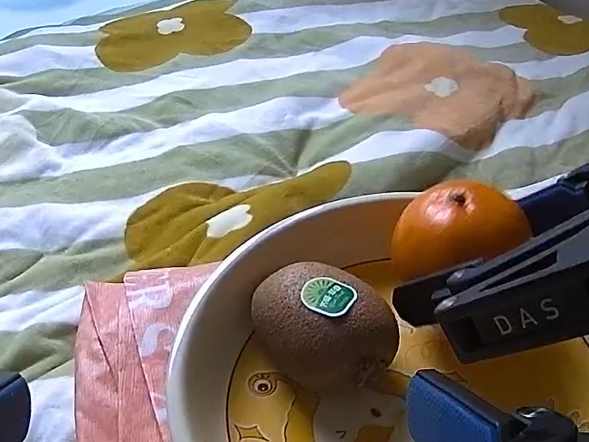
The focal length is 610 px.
Width of the brown kiwi greater than 20 mm?
Yes.
How far is the orange @ (462, 221) from where the picture was taken (millimetres)? Digits only.
221
